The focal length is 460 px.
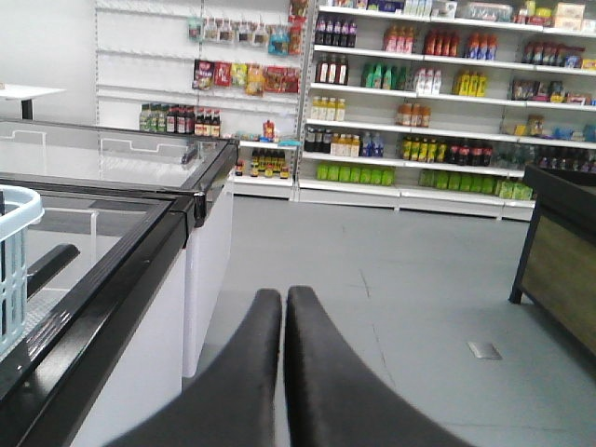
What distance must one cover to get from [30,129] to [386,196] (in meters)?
2.85

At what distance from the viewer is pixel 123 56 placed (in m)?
3.94

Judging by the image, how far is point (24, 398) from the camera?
0.40 meters

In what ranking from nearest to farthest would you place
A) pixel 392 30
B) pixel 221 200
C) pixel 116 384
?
pixel 116 384
pixel 221 200
pixel 392 30

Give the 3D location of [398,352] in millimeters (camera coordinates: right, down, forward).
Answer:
(467, 626, 1935)

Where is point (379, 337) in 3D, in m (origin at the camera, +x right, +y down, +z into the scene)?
(0.409, 0.593, 2.034)

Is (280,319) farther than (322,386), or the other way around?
(280,319)

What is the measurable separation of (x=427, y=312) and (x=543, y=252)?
2.024ft

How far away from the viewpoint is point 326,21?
3.69 m

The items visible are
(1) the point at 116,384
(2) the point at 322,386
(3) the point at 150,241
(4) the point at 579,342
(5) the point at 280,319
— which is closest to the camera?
(2) the point at 322,386

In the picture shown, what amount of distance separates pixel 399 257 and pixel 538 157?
1.92 metres

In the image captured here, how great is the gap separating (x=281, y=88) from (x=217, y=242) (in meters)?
2.77

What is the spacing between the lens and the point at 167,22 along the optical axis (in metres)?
3.85

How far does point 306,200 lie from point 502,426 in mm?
2535

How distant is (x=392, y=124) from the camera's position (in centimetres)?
405.9

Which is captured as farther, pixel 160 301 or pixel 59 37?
pixel 59 37

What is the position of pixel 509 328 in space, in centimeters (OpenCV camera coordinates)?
(106.5, 59.8, 221.1)

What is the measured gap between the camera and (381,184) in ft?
13.32

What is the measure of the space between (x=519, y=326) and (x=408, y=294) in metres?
0.53

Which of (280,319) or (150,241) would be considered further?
(150,241)

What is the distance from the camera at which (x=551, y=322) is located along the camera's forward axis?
228.9cm

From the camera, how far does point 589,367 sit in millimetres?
1951

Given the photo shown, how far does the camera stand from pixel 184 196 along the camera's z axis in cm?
101.1
